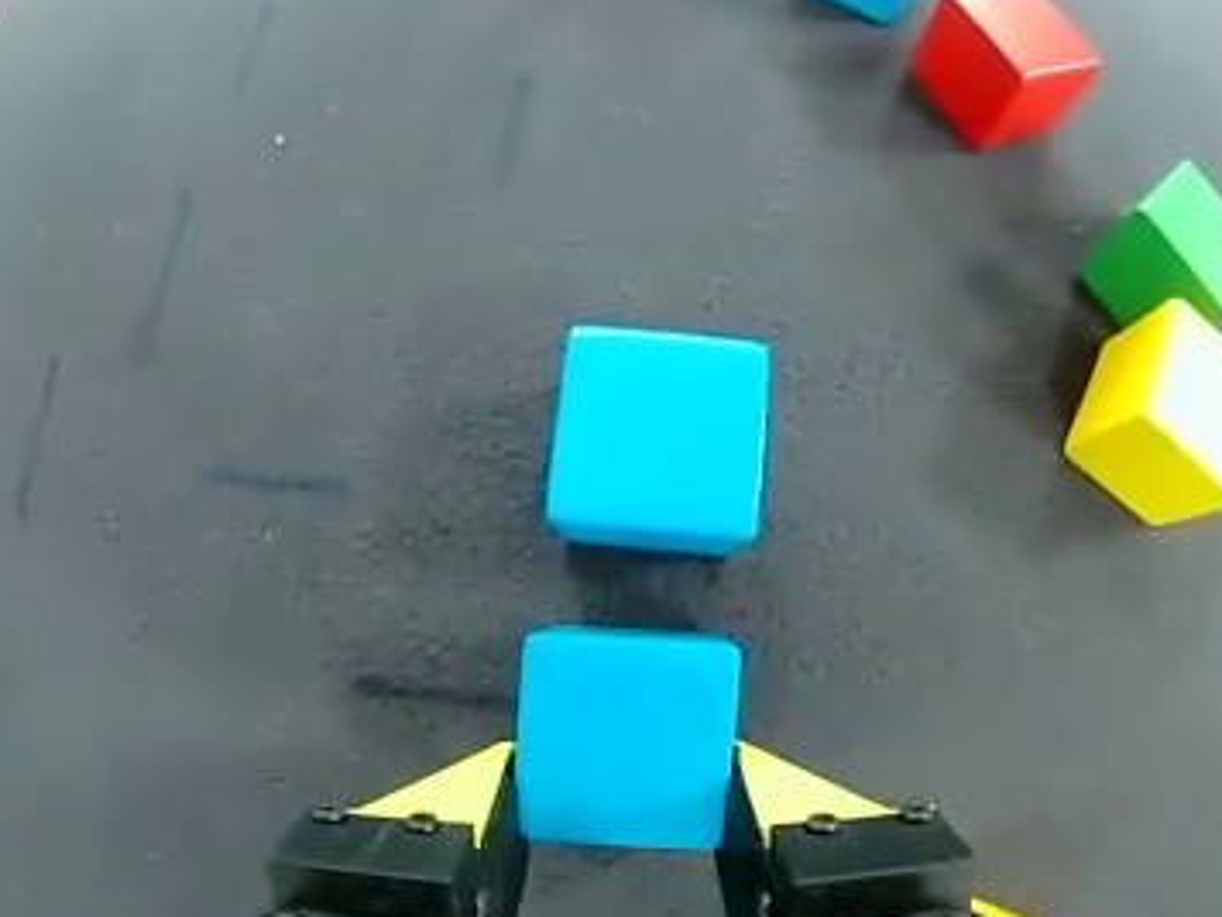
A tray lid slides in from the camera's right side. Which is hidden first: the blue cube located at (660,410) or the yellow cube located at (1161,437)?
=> The yellow cube.
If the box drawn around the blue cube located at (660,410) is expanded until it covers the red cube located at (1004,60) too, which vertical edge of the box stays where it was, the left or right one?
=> Left.
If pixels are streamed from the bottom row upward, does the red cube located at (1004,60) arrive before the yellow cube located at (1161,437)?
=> No.
